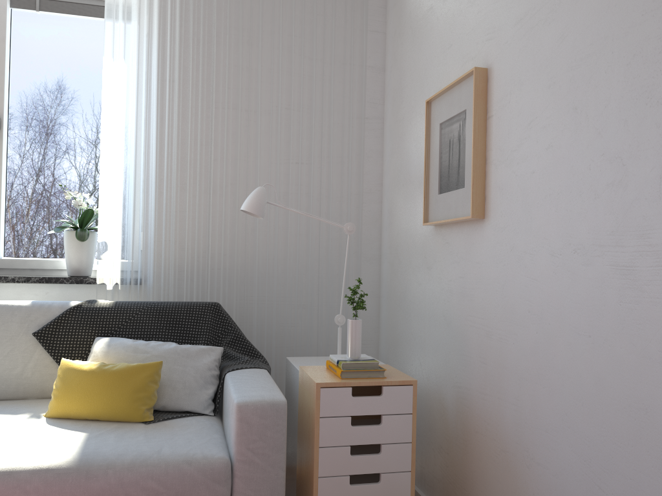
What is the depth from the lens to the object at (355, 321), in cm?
201.6
